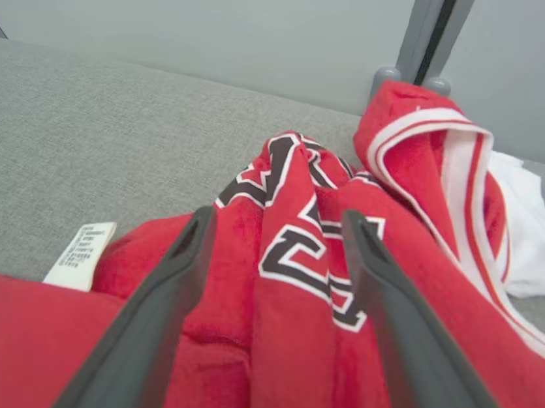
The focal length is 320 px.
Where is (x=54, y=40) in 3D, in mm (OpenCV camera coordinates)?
(-478, -360, 691)

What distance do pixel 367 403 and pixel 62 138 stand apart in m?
0.257

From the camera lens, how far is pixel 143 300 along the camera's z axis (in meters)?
0.071

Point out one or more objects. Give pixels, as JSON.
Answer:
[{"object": "jersey", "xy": [290, 334]}]

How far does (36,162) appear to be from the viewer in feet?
0.728

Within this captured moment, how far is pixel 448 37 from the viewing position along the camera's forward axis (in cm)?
39.3

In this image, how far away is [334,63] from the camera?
48.5 centimetres

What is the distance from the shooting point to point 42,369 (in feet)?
0.388

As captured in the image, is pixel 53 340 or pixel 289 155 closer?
pixel 53 340

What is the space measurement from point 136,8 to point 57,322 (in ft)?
1.934

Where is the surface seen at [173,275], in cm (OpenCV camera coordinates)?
(-2.4, 1.8, 7.9)

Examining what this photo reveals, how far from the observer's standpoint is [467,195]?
0.166 meters

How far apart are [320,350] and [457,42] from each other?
1.442ft

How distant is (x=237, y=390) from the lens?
11.8cm

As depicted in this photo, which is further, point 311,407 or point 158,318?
point 311,407

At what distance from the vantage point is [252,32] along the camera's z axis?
19.60 inches

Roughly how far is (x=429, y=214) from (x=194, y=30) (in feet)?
1.734
